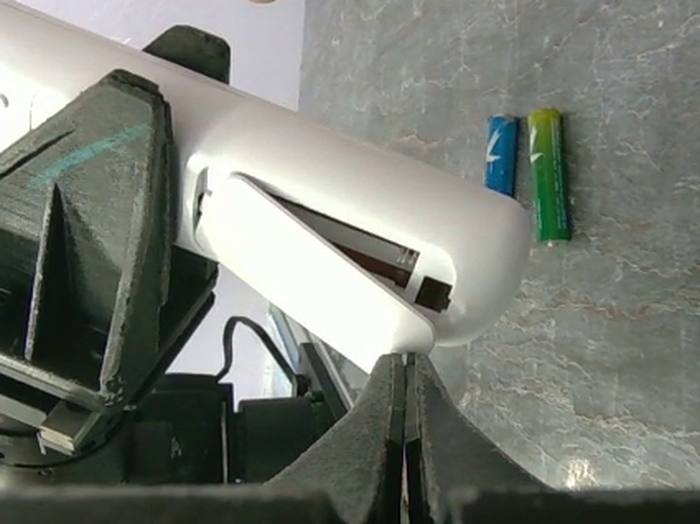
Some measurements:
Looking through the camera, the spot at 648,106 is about 17 centimetres away.
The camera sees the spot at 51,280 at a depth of 16 centimetres.
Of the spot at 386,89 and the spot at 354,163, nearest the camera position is the spot at 354,163.
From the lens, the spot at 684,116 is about 15 centimetres away.
